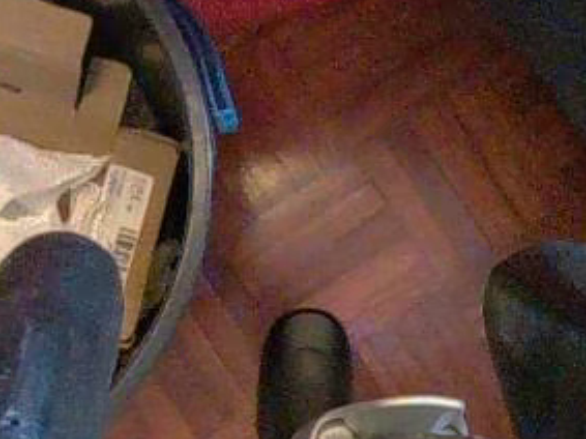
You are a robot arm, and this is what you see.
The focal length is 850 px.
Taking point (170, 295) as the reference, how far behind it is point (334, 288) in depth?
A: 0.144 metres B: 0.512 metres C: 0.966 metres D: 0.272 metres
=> D
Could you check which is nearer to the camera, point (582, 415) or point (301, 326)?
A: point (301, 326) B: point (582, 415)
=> B
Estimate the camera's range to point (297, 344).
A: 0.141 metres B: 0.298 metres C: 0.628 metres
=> C
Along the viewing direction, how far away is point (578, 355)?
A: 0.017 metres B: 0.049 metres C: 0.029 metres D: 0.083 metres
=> D
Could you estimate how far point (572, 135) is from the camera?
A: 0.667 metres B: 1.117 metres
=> A
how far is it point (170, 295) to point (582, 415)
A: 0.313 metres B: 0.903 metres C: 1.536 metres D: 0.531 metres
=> A
